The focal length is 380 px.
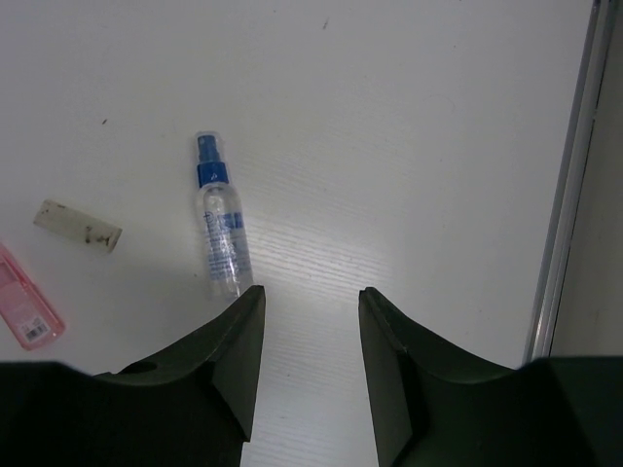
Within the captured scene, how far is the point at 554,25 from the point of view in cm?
39.6

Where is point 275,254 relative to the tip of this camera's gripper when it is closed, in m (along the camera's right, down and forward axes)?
(-0.032, -0.008, 0.166)

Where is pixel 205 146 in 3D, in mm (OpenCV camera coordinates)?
(-85, -69, 288)

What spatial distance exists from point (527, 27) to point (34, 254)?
1.609ft

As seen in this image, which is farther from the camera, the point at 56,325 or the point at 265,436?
the point at 265,436

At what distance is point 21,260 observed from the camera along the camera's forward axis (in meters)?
0.273

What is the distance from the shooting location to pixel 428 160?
35.2 centimetres

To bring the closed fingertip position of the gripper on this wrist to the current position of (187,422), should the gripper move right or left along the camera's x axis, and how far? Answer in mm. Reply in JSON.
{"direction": "left", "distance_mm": 18}

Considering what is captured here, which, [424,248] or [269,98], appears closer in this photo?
[269,98]

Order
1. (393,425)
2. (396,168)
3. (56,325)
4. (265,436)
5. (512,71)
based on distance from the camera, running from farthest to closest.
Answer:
(512,71), (396,168), (265,436), (56,325), (393,425)

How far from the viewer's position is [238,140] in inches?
12.34

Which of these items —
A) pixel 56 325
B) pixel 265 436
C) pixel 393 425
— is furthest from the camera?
pixel 265 436

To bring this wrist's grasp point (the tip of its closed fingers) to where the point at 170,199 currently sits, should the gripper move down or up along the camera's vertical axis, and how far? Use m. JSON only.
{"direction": "up", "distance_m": 0.052}

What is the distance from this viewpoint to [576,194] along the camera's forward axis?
41.5 centimetres

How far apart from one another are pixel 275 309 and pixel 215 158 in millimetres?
129

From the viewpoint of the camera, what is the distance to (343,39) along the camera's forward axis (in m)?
0.340

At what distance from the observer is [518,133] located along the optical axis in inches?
14.85

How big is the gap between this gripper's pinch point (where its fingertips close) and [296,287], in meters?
0.170

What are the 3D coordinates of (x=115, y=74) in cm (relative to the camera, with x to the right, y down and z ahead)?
(-15.8, -12.8, 29.5)

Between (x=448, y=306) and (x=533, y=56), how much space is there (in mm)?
271

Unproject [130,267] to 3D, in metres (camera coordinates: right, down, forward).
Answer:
(-0.142, 0.022, 0.289)

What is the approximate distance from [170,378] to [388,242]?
11.42 inches

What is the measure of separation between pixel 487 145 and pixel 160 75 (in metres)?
0.299

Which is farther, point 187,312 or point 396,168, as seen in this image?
point 396,168

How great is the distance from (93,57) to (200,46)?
0.264 ft

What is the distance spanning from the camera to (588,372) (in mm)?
33

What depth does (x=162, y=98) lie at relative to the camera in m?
0.302
